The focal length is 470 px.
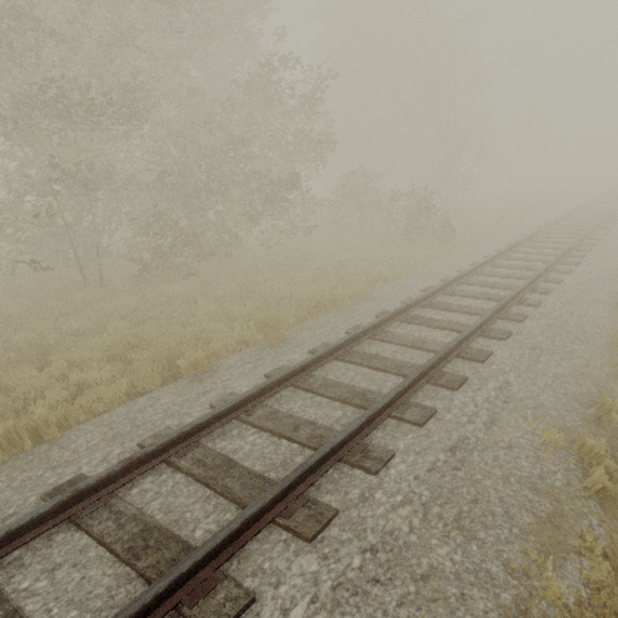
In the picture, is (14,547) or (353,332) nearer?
(14,547)

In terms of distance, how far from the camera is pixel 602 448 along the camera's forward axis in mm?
4989

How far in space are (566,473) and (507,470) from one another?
2.07 ft

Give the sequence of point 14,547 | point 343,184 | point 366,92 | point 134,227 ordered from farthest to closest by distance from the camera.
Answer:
point 366,92 → point 343,184 → point 134,227 → point 14,547

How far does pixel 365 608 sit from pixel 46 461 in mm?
4006

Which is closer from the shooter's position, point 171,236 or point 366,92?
point 171,236

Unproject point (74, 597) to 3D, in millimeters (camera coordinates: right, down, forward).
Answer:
(-1684, 2073, 3793)

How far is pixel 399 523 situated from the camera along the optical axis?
4.26m

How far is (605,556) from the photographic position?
169 inches

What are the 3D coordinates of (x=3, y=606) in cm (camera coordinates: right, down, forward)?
(-213, 207, 372)

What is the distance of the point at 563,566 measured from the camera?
3.98 metres

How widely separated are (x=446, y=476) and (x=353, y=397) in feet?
5.31

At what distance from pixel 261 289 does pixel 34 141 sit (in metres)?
6.29

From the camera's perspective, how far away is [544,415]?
5515 millimetres

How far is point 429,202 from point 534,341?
11.6m

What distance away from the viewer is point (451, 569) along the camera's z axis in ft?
12.6

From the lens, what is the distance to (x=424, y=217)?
18.5 meters

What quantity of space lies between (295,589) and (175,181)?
44.9 ft

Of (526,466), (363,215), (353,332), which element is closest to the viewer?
(526,466)

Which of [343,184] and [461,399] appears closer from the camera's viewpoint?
[461,399]

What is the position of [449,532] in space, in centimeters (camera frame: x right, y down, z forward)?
(122, 190, 420)

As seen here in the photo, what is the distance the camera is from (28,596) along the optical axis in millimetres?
3847

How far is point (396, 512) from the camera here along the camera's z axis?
4365 millimetres
